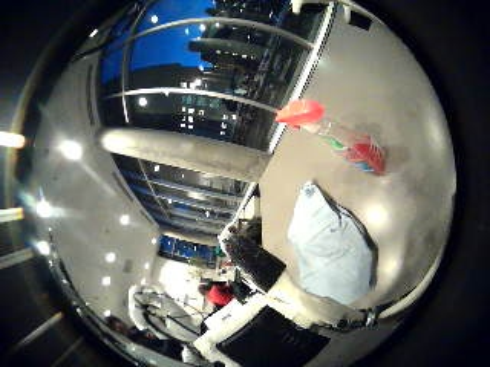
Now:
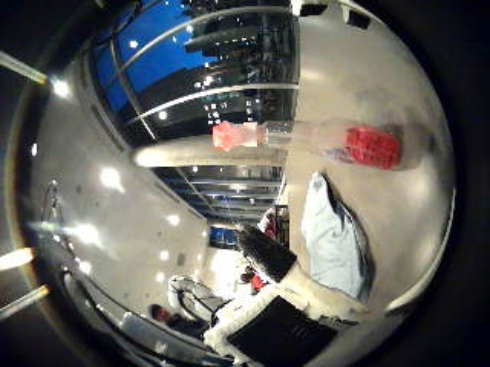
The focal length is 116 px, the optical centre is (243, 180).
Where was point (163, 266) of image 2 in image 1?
[108, 270]
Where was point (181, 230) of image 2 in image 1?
[131, 232]
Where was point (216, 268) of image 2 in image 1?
[165, 280]
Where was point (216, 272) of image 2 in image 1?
[166, 285]
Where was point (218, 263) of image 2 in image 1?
[167, 275]
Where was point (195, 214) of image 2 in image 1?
[146, 218]
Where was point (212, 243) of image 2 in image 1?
[161, 253]
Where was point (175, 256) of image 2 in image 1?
[122, 260]
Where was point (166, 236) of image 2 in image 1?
[114, 236]
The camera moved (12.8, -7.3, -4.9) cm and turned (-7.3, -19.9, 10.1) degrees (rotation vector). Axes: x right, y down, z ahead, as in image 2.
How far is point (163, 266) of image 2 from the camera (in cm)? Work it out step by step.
In image 1: (108, 270)
Lens distortion: too large to triangulate
Depth by eye ≈ 315.9 cm
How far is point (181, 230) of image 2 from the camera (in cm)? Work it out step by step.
In image 1: (131, 232)
Lens distortion: too large to triangulate
Depth by eye ≈ 457.7 cm
